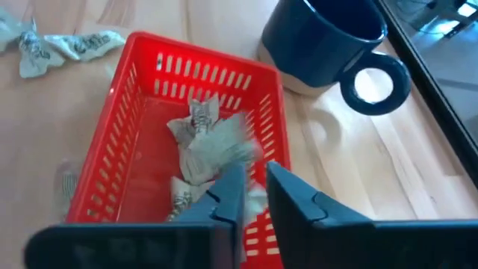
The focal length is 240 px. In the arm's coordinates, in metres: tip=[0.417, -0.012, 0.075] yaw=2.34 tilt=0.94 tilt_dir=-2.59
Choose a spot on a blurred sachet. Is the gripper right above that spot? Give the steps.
Blurred sachet: at (225, 146)
Going straight down, the gripper lands at: (218, 216)
Offset right in the picture ≈ -0.002 m
Offset up in the picture ≈ 0.047 m
Picture right, in the arm's axes = (cos(yaw), sin(yaw)) = (cos(2.34), sin(2.34)) = (-0.696, 0.718)
Picture up, in the arm's axes = (-sin(yaw), cos(yaw)) = (-0.718, -0.696)
Move = offset right × picture right + offset up × picture up = -0.002 × (-0.696, 0.718) + 0.047 × (-0.718, -0.696) = (-0.032, -0.034) m
Target = tip + move = (0.417, -0.012) + (-0.032, -0.034) = (0.385, -0.046) m
Length of the move = √((-0.032)² + (-0.034)²) = 0.047 m
Lined up (within 0.02 m)? 0.047 ≥ 0.02, so no
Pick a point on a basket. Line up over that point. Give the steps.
Basket: at (202, 63)
Going straight down, the gripper lands at: (218, 216)
Offset right in the picture ≈ -0.028 m
Offset up in the picture ≈ 0.100 m
Picture right, in the arm's axes = (cos(yaw), sin(yaw)) = (cos(2.34), sin(2.34)) = (-0.696, 0.718)
Picture up, in the arm's axes = (-sin(yaw), cos(yaw)) = (-0.718, -0.696)
Move = offset right × picture right + offset up × picture up = -0.028 × (-0.696, 0.718) + 0.100 × (-0.718, -0.696) = (-0.052, -0.090) m
Target = tip + move = (0.417, -0.012) + (-0.052, -0.090) = (0.365, -0.102) m
Length of the move = √((-0.052)² + (-0.090)²) = 0.104 m
Lined up before the move (within 0.02 m)? 0.104 ≥ 0.02, so no
